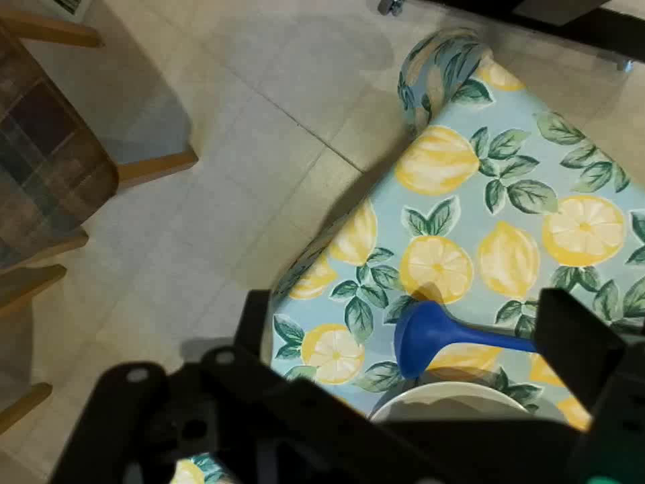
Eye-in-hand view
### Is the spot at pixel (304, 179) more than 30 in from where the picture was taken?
Yes.

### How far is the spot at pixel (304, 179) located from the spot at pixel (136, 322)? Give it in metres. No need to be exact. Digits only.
0.69

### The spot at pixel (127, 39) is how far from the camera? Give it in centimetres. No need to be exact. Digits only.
127

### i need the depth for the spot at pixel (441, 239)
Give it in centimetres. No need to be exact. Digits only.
52

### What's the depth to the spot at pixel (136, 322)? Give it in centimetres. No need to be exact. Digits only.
148

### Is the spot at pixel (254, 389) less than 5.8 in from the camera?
Yes.

